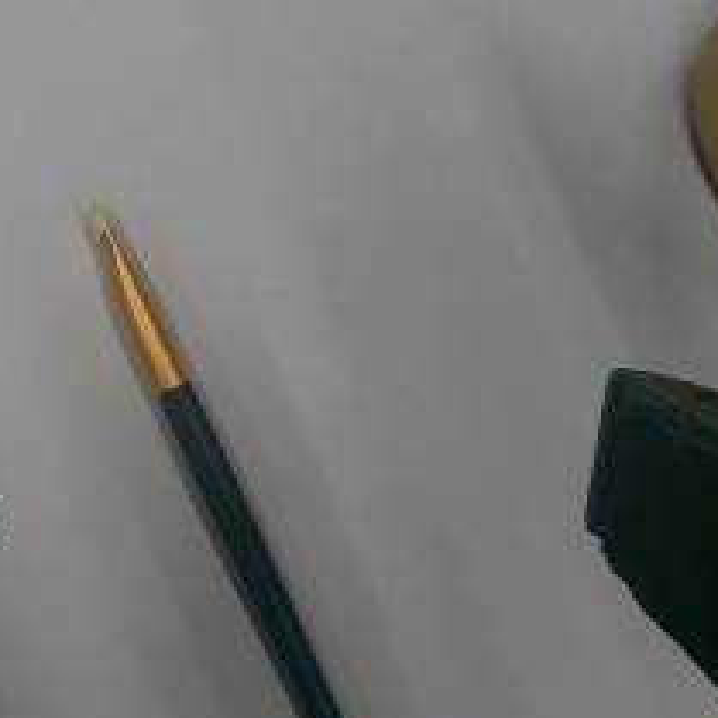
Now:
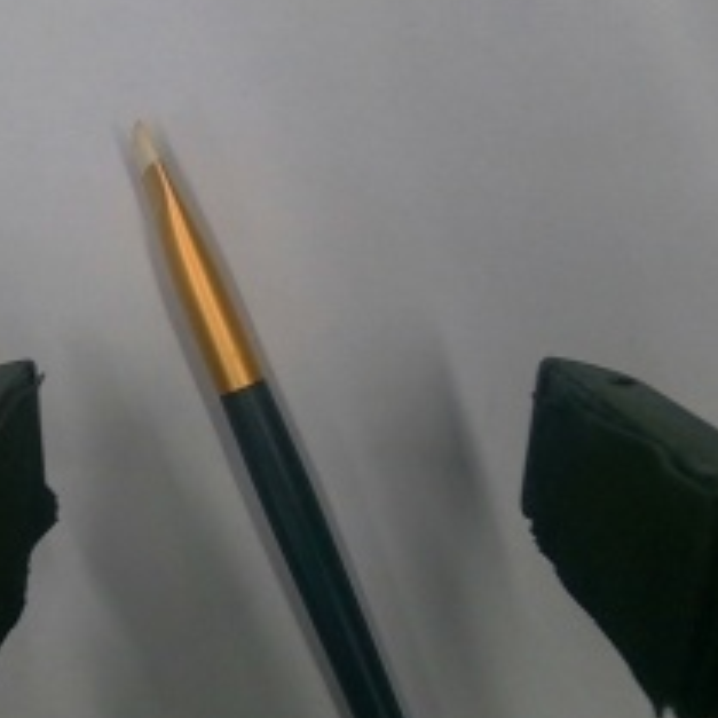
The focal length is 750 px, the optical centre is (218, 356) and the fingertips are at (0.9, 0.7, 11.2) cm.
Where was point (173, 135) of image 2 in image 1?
[119, 211]
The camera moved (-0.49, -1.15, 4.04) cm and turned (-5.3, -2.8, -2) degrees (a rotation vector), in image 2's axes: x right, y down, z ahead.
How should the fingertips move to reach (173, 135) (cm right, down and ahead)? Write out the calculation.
In image 1: (119, 211)
Lens distortion: small, but the parallax is too slight for a reliable depth
Estimated depth ≈ 11.8 cm
Right of the camera = (x - centre x) · depth / focal length = (173 - 218) · 11.8 / 750 = -0.7 cm
Down from the camera = (y - centre y) · depth / focal length = (135 - 356) · 11.8 / 750 = -3.5 cm
From the fingertips = (right, down, depth) - fingertips = (-0.7, -3.5, 11.8) - (0.9, 0.7, 11.2) = (-1.6, -4.2, 0.6) cm
Between the fingers? no
